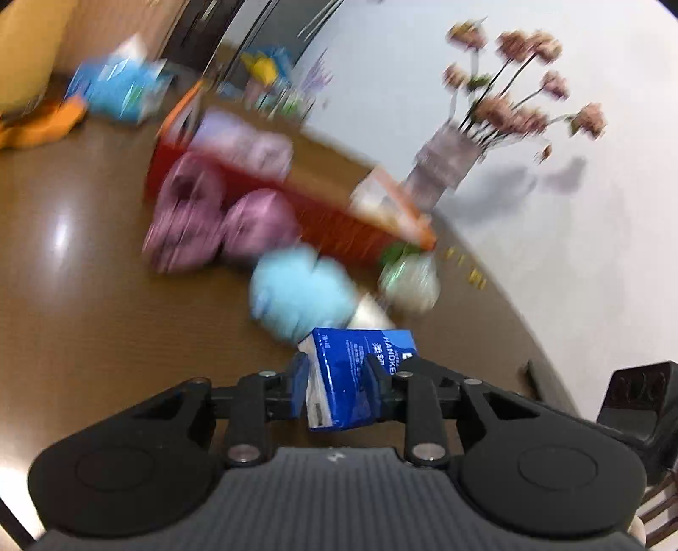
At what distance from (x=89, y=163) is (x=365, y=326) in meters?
0.315

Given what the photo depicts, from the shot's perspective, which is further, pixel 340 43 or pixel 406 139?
pixel 340 43

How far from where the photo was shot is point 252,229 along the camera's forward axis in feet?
0.768

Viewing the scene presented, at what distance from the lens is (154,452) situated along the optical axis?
53 millimetres

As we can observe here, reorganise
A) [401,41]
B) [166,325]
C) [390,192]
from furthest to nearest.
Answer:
[401,41]
[390,192]
[166,325]

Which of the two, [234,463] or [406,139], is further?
[406,139]

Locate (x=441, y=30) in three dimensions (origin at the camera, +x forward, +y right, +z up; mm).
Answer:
(1069, 483, 1180)

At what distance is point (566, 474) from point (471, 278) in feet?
2.104

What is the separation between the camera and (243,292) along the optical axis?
0.243 m

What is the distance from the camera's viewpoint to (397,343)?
18.2 cm

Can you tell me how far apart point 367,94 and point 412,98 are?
37.3 centimetres

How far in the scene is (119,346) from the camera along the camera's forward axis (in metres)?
0.150

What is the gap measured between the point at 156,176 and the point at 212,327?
0.461 ft

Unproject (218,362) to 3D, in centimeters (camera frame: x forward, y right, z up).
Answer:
(18.7, -7.6, -5.1)

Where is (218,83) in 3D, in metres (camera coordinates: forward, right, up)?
(2.519, -1.188, 1.976)

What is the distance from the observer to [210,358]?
0.185 meters

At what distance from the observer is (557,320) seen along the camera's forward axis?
62.5cm

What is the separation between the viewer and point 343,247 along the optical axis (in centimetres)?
34.1

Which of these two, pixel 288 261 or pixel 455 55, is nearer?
pixel 288 261

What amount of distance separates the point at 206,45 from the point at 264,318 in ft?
15.577

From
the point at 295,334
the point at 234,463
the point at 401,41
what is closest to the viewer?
the point at 234,463

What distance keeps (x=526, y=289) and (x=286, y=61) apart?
96.49 inches

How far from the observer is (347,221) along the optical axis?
315 millimetres
